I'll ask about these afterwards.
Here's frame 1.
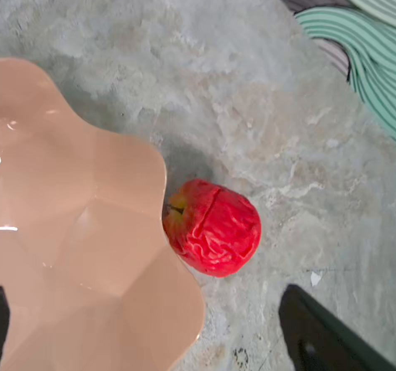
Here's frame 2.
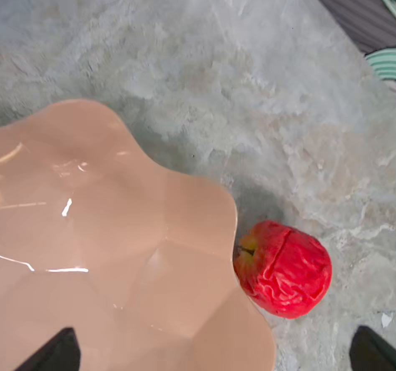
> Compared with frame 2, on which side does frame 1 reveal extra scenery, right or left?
right
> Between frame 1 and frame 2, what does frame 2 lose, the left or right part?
right
